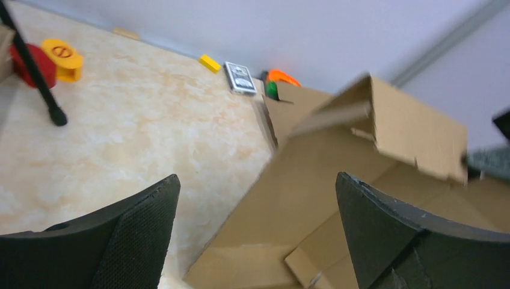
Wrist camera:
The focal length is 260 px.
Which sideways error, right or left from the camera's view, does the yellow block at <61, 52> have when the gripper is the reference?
left
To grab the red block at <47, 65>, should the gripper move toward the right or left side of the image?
left
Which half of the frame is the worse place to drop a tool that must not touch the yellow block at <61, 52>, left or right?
left
